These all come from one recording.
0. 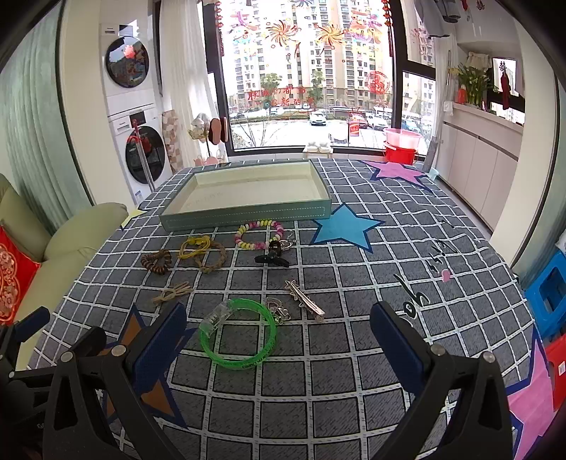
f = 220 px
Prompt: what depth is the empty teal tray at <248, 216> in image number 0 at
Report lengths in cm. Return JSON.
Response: {"result_cm": 33.8}

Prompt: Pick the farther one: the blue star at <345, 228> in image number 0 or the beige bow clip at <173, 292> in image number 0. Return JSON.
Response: {"result": "blue star"}

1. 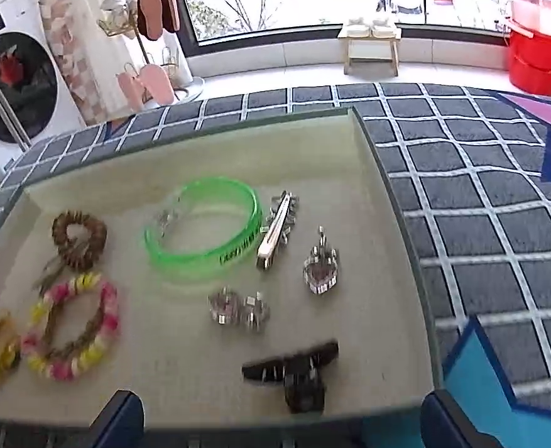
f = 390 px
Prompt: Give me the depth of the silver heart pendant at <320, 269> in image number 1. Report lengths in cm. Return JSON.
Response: {"result_cm": 20.3}

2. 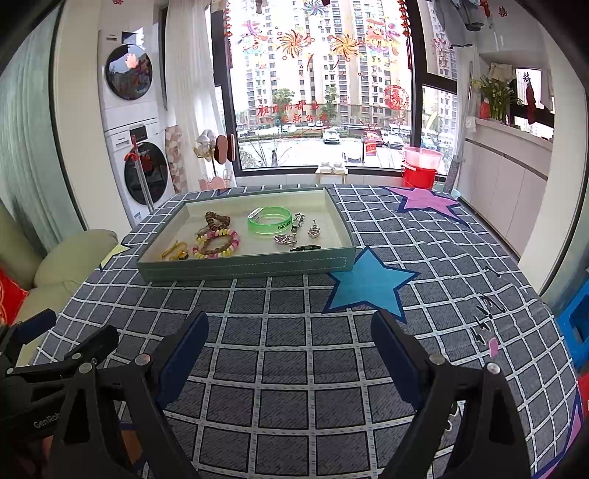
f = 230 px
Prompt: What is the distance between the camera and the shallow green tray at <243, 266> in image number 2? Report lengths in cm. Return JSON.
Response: {"result_cm": 26.3}

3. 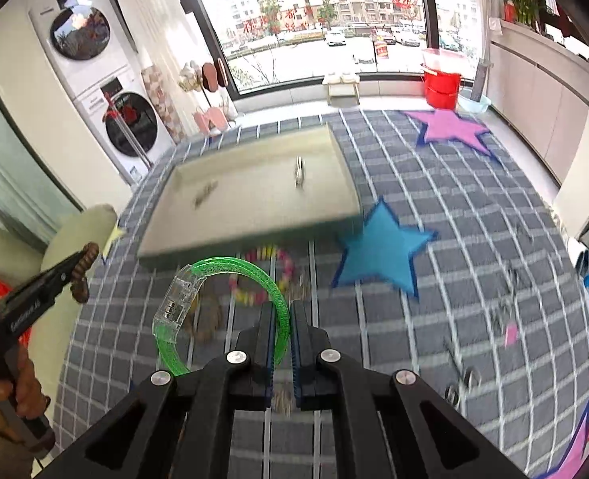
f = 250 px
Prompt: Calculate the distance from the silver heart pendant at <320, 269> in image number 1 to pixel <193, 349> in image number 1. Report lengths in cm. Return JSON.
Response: {"result_cm": 7.8}

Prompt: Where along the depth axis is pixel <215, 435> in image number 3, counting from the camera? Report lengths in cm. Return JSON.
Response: {"result_cm": 4.0}

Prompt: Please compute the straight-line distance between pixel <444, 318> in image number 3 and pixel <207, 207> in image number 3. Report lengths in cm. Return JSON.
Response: {"result_cm": 33.4}

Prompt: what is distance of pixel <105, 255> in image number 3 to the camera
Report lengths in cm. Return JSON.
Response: {"result_cm": 35.4}

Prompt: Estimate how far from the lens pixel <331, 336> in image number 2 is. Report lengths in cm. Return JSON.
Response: {"result_cm": 19.9}

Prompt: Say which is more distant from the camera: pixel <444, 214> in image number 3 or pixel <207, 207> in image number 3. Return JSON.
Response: {"result": "pixel <207, 207> in image number 3"}

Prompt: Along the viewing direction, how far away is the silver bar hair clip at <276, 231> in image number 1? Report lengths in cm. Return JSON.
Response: {"result_cm": 22.1}

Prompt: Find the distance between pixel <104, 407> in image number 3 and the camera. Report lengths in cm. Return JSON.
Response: {"result_cm": 18.3}

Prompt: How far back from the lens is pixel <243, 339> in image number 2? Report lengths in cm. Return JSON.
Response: {"result_cm": 20.2}

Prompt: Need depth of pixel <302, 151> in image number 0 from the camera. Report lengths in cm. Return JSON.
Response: {"result_cm": 205.4}

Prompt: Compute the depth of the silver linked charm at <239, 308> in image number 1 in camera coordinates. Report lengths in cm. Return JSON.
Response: {"result_cm": 19.6}

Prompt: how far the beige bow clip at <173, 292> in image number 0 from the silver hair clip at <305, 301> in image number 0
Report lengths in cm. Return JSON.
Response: {"result_cm": 15.8}

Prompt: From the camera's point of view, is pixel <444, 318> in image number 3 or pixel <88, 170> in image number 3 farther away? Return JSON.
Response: {"result": "pixel <88, 170> in image number 3"}

